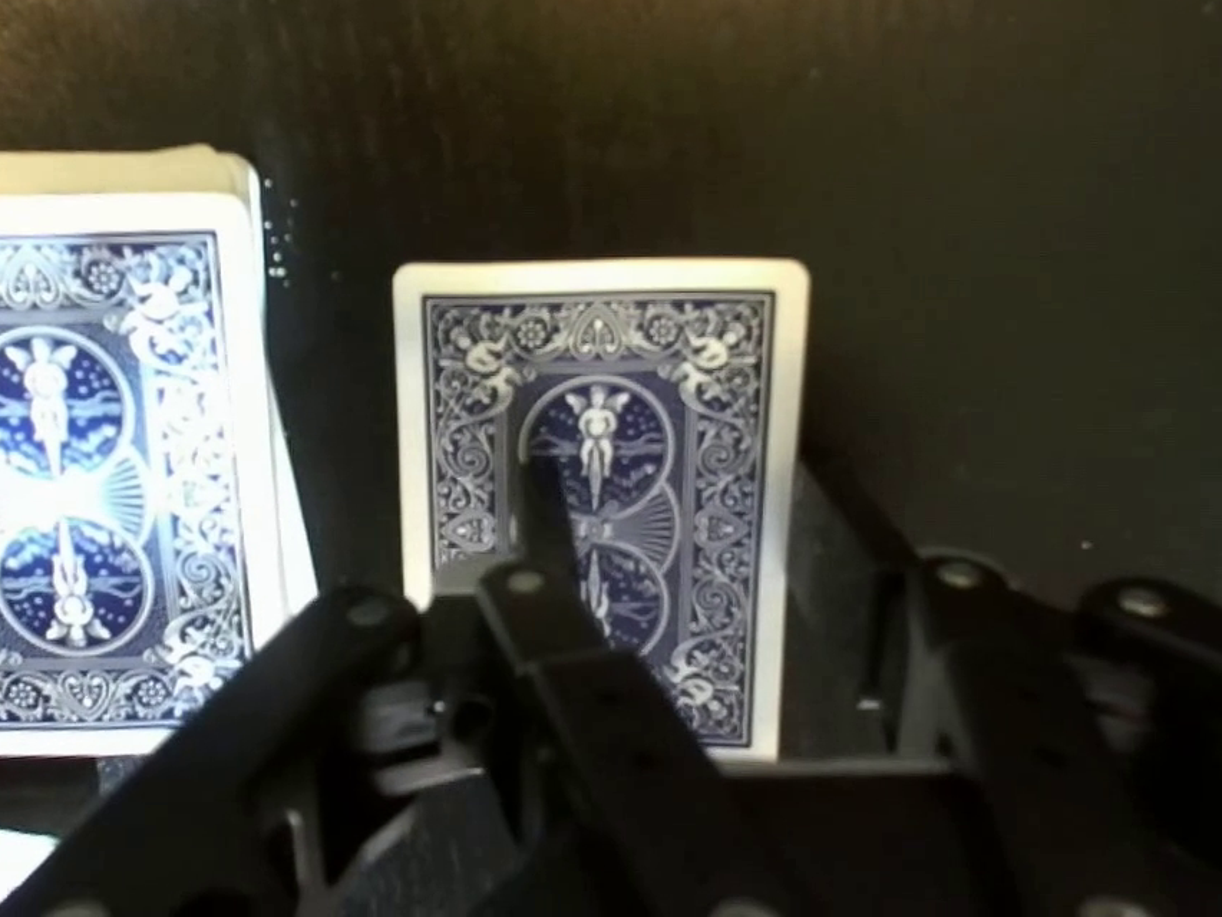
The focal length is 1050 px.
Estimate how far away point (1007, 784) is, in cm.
8.4
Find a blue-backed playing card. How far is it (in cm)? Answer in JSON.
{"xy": [613, 366], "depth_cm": 16.7}
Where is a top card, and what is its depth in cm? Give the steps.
Pixel: (39, 319)
Endpoints: (22, 197), (65, 754)
Span in pixels = √((65 - 22)² + (754 - 197)²) = 559 px
Physical span ≈ 9.1 cm
Distance = focal length × physical span / span in pixels = 1050 × 9.1 / 559 = 17.1 cm
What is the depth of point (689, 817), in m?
0.08
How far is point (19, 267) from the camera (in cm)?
15.4
